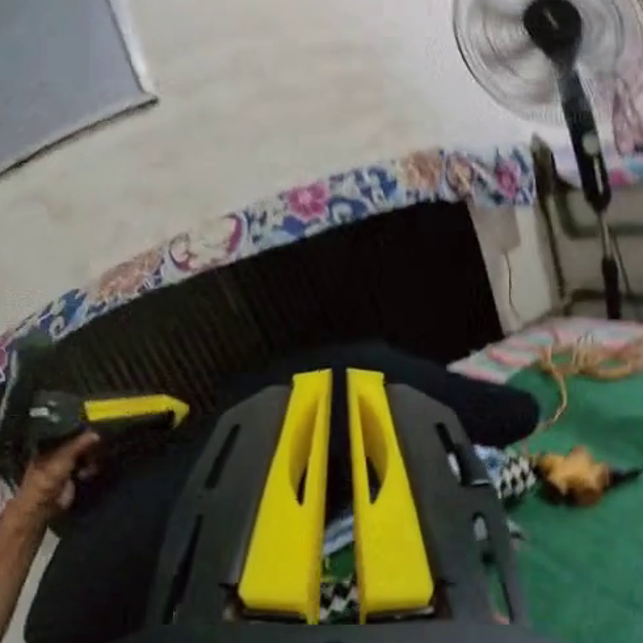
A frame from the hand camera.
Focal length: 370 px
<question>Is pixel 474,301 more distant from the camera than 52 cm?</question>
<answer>yes</answer>
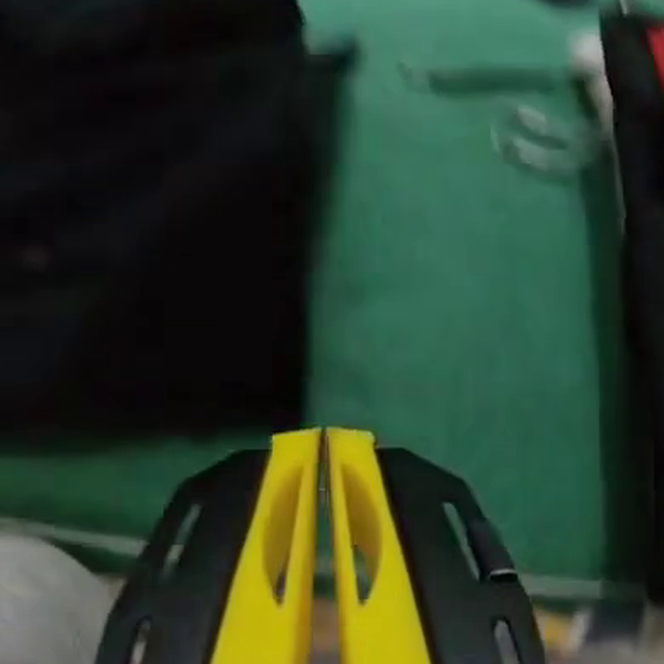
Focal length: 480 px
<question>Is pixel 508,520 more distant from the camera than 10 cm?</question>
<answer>yes</answer>
